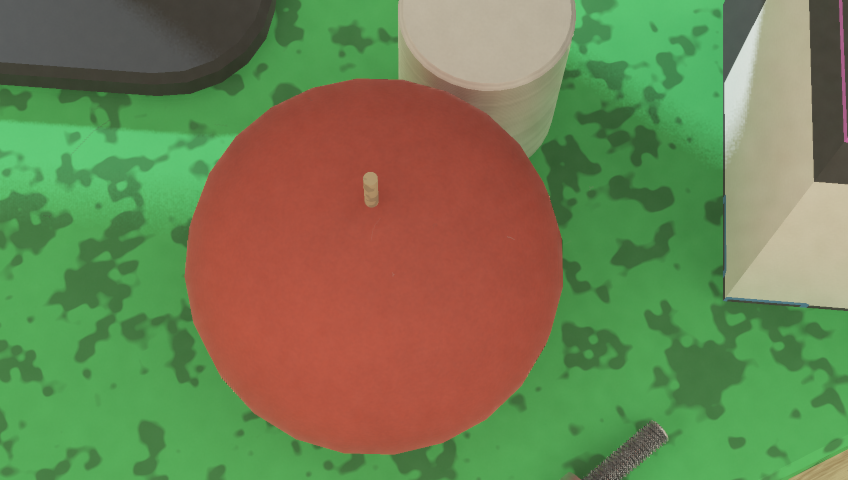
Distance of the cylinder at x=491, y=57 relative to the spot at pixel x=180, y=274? Approximately 89 mm.
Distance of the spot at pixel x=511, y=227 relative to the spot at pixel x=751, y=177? Approximately 70 mm.
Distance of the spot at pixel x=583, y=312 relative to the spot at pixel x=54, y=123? Approximately 134 mm.
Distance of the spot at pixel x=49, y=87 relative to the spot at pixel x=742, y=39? Approximately 164 mm.
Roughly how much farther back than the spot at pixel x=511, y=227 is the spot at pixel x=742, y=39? Approximately 62 mm.
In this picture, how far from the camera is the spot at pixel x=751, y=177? Approximately 282 mm.
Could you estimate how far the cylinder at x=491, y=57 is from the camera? Approximately 269 mm.
